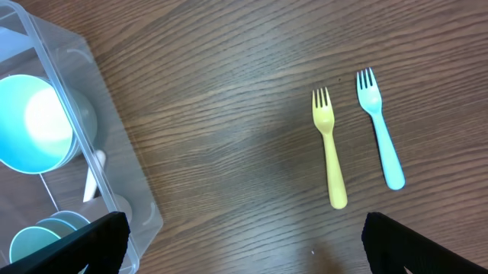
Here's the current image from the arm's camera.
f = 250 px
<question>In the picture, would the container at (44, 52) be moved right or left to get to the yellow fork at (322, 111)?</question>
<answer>Right</answer>
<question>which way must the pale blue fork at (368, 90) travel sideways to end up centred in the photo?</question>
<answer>Left</answer>
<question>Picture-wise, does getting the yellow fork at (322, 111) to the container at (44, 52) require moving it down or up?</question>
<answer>Up</answer>
